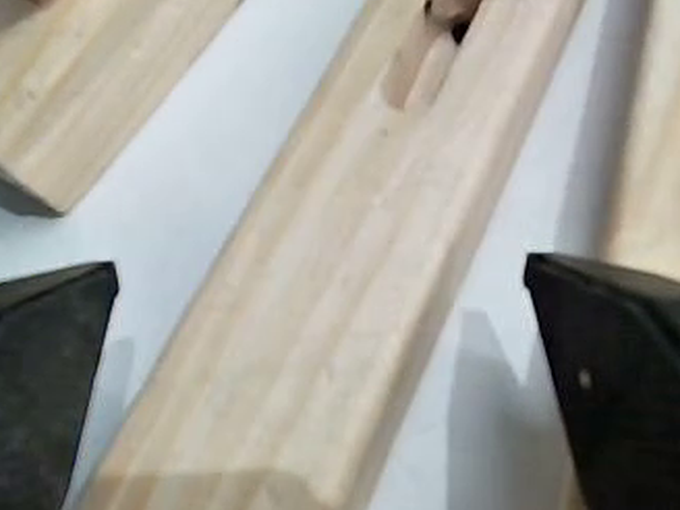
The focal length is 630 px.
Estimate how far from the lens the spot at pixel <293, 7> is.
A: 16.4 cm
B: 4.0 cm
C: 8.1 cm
A
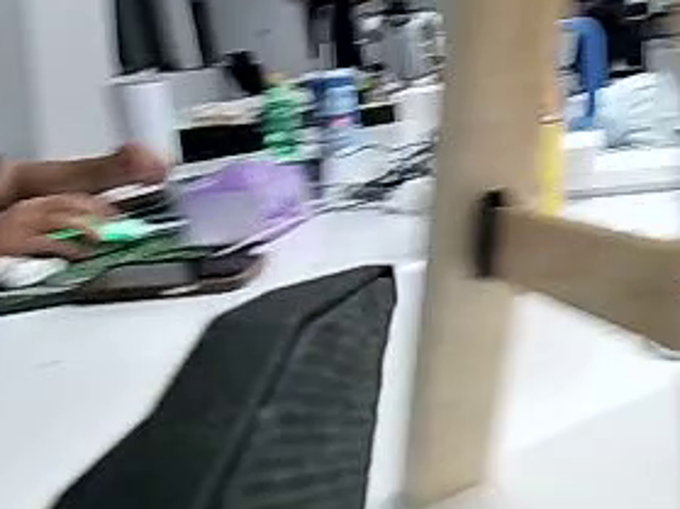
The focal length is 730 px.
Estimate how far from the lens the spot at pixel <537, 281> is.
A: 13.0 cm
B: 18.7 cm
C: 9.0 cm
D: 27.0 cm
B
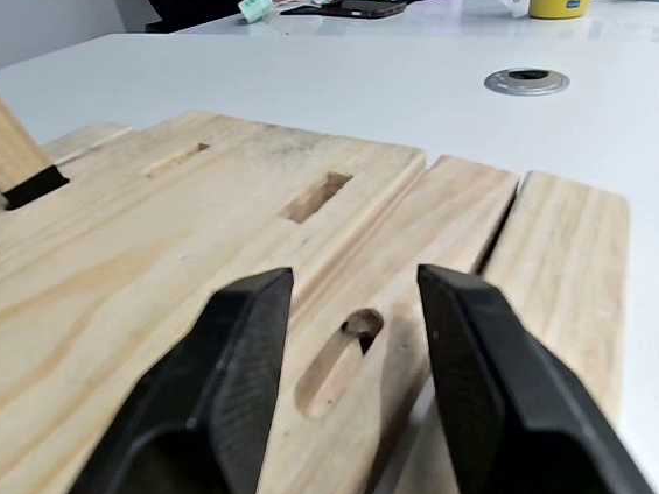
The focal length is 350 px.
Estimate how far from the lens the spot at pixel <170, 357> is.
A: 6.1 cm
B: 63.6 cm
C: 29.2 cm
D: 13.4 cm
A
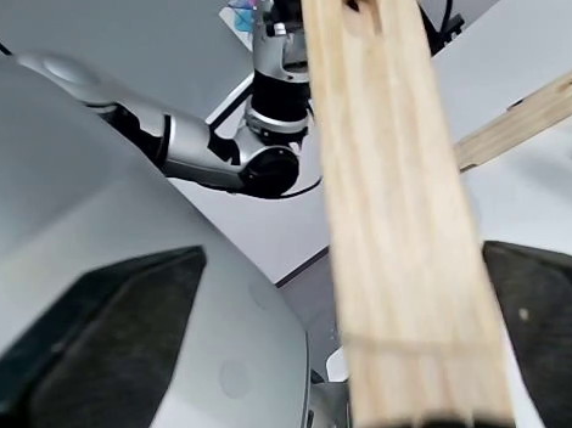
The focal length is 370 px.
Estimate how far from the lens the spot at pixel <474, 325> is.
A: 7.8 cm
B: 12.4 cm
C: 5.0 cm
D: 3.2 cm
A
